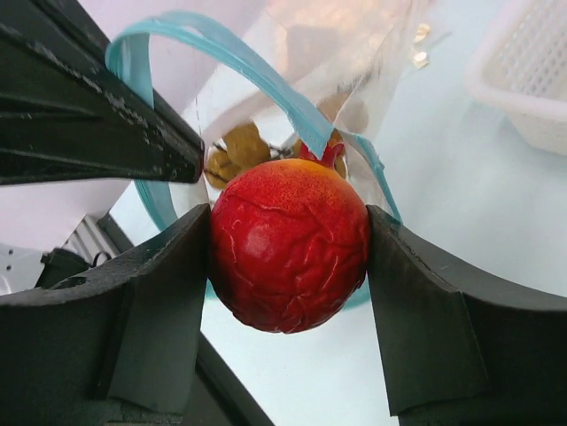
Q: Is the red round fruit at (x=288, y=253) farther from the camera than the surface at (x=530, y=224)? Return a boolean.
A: false
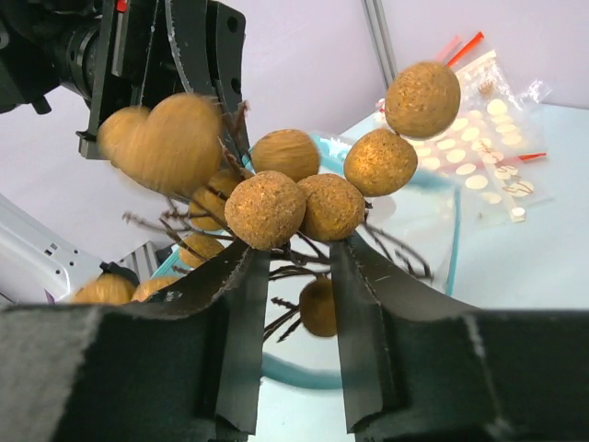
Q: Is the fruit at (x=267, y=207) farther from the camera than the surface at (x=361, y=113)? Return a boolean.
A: false
